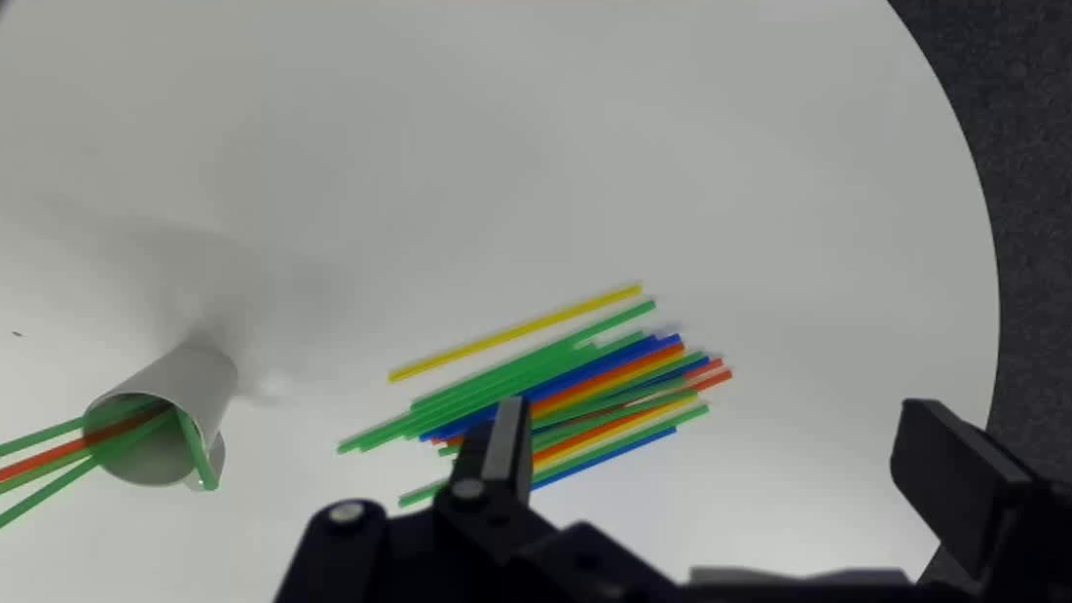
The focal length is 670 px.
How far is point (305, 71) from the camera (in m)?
0.51
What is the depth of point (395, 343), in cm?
60.8
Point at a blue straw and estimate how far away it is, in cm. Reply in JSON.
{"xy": [668, 432], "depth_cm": 67.7}
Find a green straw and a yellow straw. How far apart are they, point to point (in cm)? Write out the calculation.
Green straw: at (114, 410), depth ≈ 50.9 cm
Yellow straw: at (555, 318), depth ≈ 61.2 cm
Difference in the image plane ≈ 34.1 cm
Depth difference = 61.2 − 50.9 = 10.3 cm
Total distance = √(difference in the image plane² + depth difference²) = √(34.1² + 10.3²) = 35.6 cm
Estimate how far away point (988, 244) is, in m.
0.62
